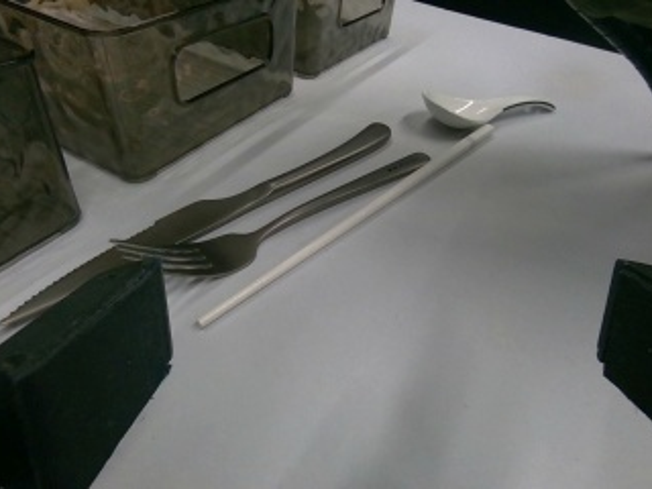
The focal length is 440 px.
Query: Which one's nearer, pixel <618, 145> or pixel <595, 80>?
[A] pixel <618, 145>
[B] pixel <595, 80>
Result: A
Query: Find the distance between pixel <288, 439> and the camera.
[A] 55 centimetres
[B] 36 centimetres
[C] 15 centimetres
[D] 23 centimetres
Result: C
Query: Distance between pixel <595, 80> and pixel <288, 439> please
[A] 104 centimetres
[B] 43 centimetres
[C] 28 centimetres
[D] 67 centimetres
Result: B
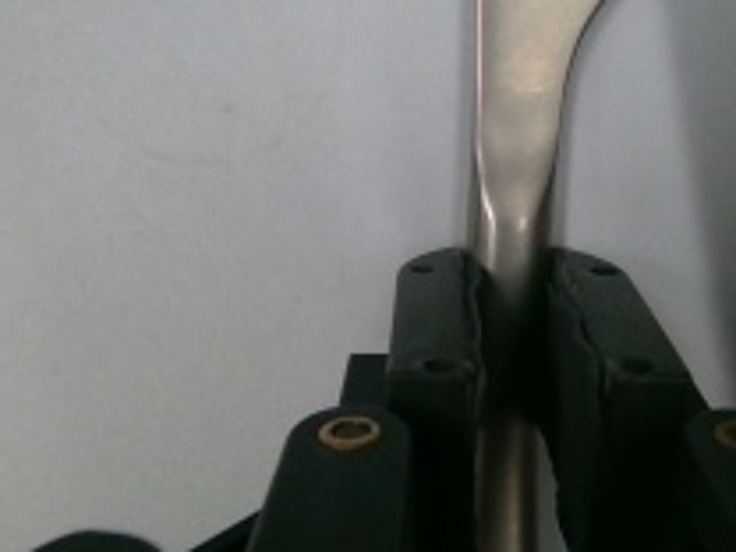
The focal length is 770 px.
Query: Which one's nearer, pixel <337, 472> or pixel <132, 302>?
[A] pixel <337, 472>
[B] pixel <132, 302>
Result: A
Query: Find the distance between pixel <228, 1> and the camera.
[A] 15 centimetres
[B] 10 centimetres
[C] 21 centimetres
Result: B
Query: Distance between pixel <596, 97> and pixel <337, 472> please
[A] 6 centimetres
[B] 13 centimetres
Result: A
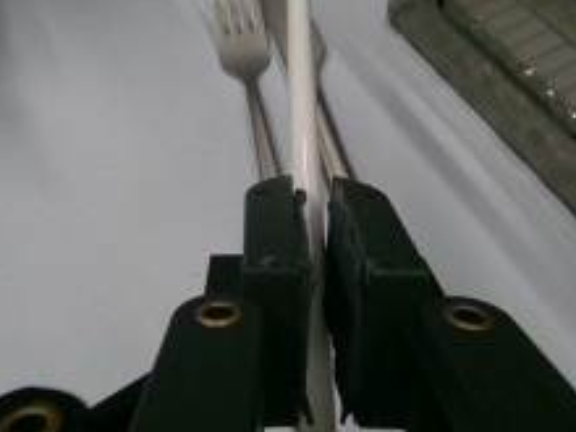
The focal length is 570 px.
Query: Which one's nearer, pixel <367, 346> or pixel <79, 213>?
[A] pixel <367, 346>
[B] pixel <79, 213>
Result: A
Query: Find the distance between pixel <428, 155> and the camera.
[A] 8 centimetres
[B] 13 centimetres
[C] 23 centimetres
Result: C
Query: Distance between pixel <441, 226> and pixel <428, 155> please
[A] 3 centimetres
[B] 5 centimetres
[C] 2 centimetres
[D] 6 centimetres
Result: A
